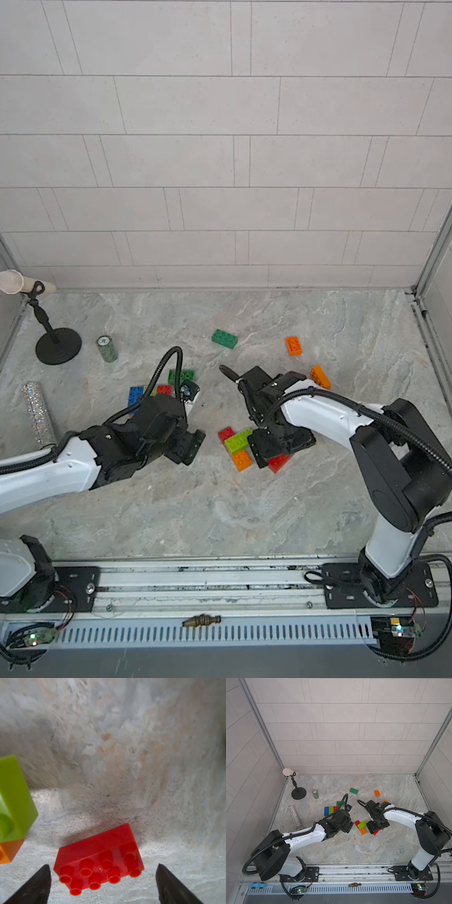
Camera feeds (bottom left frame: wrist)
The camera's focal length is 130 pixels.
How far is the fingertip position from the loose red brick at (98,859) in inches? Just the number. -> 0.4
